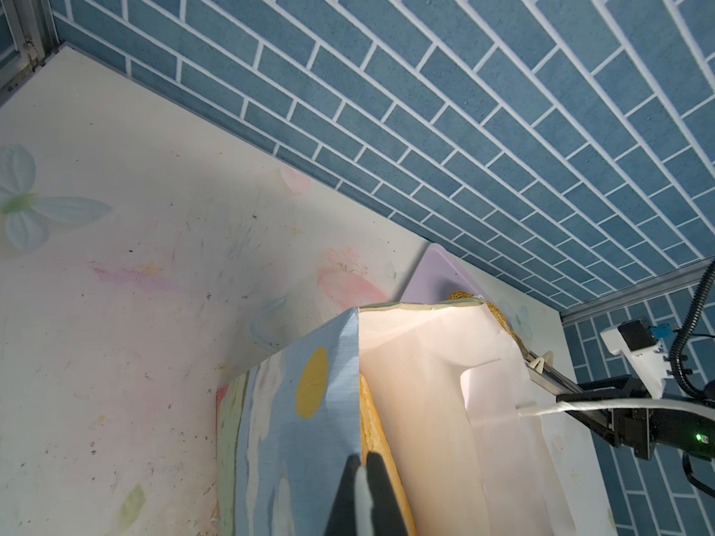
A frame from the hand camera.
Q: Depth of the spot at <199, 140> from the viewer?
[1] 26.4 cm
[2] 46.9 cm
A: 2
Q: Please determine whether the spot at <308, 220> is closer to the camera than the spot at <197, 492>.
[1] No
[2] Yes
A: 1
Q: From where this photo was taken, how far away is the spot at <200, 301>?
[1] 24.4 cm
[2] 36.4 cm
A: 2
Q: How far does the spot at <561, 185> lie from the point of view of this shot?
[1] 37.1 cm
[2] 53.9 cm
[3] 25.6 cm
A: 2
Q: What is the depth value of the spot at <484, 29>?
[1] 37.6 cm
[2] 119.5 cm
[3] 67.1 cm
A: 1
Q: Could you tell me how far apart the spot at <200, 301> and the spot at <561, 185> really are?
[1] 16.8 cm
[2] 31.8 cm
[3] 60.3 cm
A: 3
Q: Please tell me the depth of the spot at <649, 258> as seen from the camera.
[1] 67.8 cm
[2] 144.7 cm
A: 1
